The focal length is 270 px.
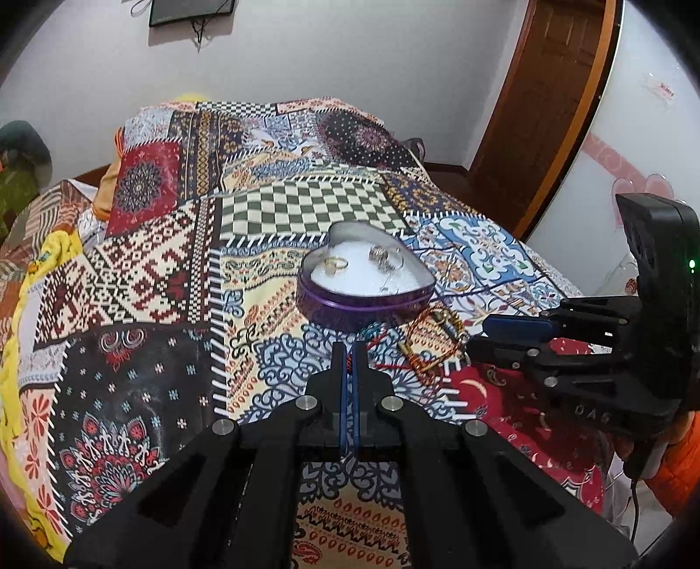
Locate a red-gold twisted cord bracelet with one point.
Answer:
[431, 339]

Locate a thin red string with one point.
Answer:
[349, 362]

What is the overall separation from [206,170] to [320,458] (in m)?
0.55

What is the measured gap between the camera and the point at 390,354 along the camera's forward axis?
0.17m

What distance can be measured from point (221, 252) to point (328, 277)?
0.10 meters

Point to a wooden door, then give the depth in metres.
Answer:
(538, 110), 1.223 metres

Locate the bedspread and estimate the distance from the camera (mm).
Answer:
(166,280), 193 mm

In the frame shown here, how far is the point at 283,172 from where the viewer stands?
1.343ft

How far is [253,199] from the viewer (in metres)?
0.26

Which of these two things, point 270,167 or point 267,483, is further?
point 270,167

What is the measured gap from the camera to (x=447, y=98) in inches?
58.39

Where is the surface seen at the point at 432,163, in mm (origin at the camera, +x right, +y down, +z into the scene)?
(644, -951, 1935)

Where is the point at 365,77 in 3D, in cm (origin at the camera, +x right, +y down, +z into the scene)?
(8.0, -116.8, 121.2)

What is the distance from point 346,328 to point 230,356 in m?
0.08

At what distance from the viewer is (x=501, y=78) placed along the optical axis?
1371 mm

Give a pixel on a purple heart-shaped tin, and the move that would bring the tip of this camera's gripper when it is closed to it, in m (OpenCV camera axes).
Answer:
[350,309], offset (0.000, -0.018, 0.040)

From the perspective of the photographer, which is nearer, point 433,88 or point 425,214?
point 425,214

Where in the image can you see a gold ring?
(336, 264)

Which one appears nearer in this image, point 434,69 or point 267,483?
point 267,483

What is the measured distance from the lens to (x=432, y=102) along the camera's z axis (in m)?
1.48

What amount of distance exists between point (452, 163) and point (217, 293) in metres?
2.30

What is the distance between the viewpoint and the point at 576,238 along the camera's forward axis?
0.86 metres

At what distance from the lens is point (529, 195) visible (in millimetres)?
1517
